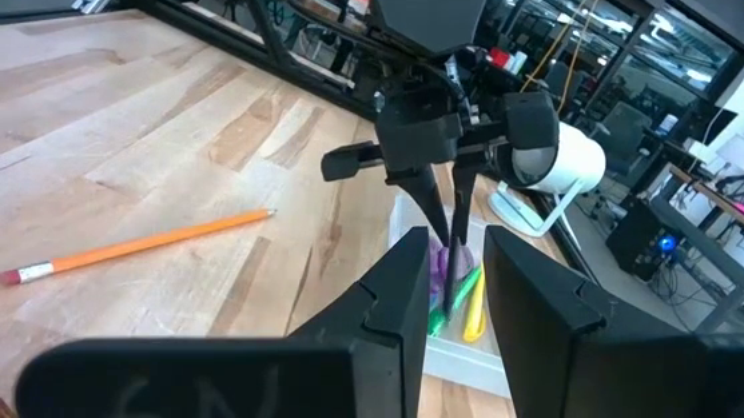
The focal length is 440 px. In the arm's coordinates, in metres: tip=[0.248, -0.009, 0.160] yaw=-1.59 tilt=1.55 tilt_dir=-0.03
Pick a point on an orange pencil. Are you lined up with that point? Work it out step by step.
Orange pencil: at (84, 259)
Going straight down, the gripper lands: below the picture
Error right in the picture ≈ -0.157 m
Error up in the picture ≈ 0.123 m
Picture right, in the arm's axes = (cos(yaw), sin(yaw)) = (cos(-1.59), sin(-1.59)) = (-0.019, -1.000)
Picture up, in the arm's axes = (-sin(yaw), cos(yaw)) = (1.000, -0.019)
Move = error right · picture right + error up · picture up = -0.157 · (-0.019, -1.000) + 0.123 · (1.000, -0.019) = (0.126, 0.155) m
Target = tip + move = (0.248, -0.009) + (0.126, 0.155) = (0.374, 0.146) m
Length of the move = √(0.126² + 0.155²) = 0.200 m
Lined up (within 0.02 m)? 0.200 ≥ 0.02, so no
